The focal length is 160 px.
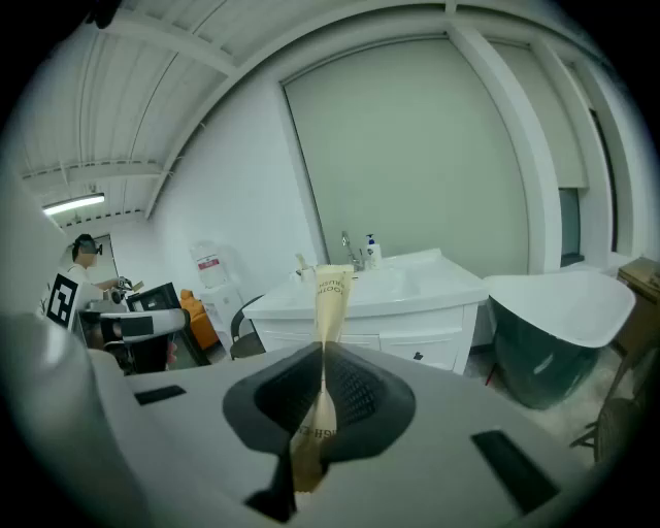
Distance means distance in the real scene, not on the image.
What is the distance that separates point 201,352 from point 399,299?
149.4 centimetres

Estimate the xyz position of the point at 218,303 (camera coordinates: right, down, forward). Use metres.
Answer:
(-1.011, 0.359, 1.211)

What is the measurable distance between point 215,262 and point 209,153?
108.8 cm

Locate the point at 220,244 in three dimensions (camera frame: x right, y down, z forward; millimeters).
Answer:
(-1082, -189, 1345)

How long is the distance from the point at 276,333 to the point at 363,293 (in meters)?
0.500

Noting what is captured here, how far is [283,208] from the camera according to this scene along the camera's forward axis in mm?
1012

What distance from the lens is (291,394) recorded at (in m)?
0.076

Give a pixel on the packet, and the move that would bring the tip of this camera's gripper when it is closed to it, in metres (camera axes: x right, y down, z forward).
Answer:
(330, 299), offset (0.007, -0.027, 0.007)

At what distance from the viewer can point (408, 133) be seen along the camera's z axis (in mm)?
756

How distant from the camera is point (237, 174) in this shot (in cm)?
106.2

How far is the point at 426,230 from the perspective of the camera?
892 mm

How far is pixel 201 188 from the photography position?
4.107 ft

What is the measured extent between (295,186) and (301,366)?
3.441ft

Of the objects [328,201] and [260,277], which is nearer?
[328,201]

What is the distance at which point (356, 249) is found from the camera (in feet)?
3.538

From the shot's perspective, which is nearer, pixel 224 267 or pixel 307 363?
pixel 307 363

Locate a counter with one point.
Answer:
(413, 291)

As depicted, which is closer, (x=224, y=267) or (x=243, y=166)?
(x=243, y=166)

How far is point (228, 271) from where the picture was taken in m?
1.406
